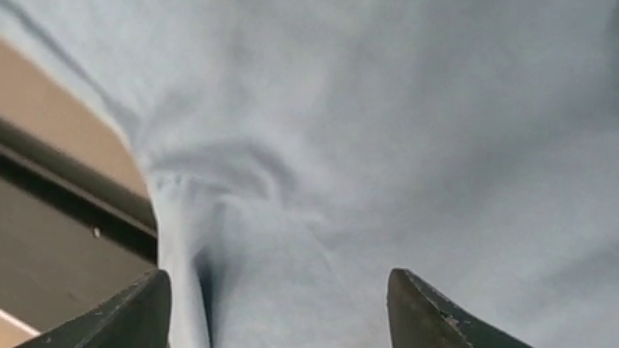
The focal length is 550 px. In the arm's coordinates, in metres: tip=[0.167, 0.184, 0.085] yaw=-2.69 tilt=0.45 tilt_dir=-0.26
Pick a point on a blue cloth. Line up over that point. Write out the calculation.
Blue cloth: pixel (457, 71)
Spot straight below the gripper: (347, 154)
Error right in the image ≈ 0.035 m
Error up in the image ≈ 0.038 m
Image right, in the arm's axes = (cos(yaw), sin(yaw)) = (cos(-2.69), sin(-2.69)) = (-0.900, -0.436)
Image up, in the arm's axes = (-sin(yaw), cos(yaw)) = (0.436, -0.900)
Move = error right · image right + error up · image up = 0.035 · (-0.900, -0.436) + 0.038 · (0.436, -0.900) = (-0.015, -0.049) m
New position = tip + move = (0.167, 0.184) + (-0.015, -0.049) = (0.152, 0.135) m
Distance to move = √((-0.015)² + (-0.049)²) = 0.051 m
Already lined up (within 0.02 m)? 0.051 ≥ 0.02, so no
